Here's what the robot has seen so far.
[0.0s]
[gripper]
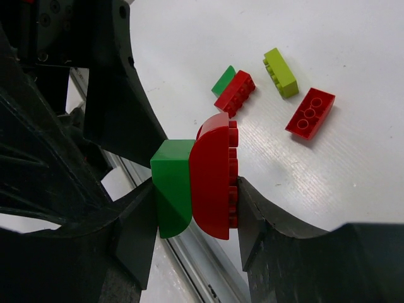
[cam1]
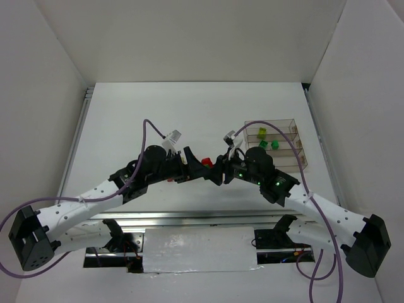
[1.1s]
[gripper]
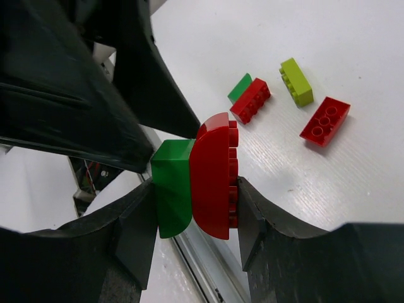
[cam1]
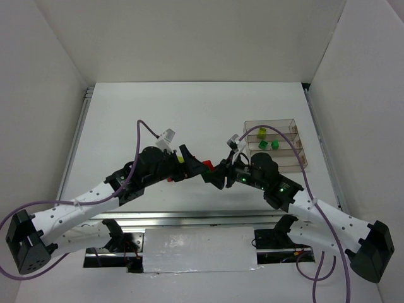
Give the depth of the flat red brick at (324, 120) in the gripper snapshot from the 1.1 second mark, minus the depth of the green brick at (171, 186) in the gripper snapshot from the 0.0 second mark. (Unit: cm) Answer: 18.7 cm
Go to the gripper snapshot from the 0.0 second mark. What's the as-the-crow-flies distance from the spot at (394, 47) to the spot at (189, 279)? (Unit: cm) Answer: 39.3 cm
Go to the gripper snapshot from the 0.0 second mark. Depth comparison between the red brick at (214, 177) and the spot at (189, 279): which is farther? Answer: The spot at (189, 279)
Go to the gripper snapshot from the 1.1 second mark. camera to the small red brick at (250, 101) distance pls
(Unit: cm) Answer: 35.4 cm
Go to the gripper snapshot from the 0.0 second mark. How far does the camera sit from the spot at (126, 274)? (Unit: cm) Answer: 8.5 cm
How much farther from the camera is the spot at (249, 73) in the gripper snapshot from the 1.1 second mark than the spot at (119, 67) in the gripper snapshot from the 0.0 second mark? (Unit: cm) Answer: 25.5 cm
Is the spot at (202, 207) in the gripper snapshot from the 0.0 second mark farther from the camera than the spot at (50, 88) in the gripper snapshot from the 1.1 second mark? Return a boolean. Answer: True
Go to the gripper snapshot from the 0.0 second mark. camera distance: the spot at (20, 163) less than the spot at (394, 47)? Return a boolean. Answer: True
